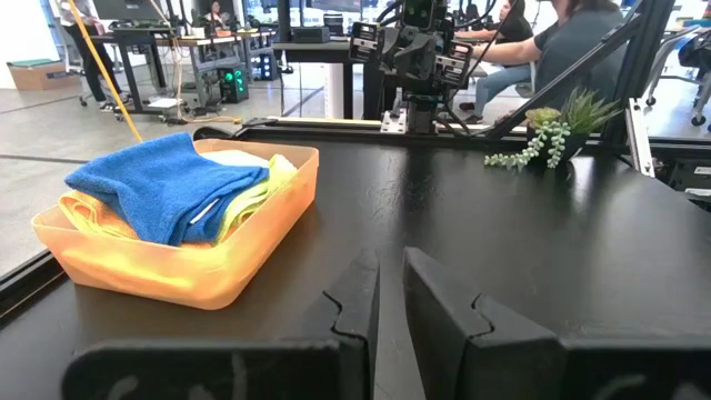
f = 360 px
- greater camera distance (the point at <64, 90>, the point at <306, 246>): the point at <64, 90>
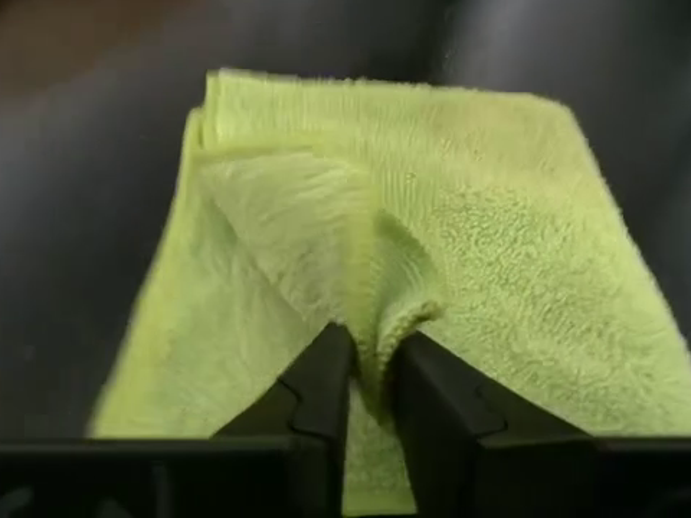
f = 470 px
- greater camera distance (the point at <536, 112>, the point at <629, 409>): the point at <536, 112>
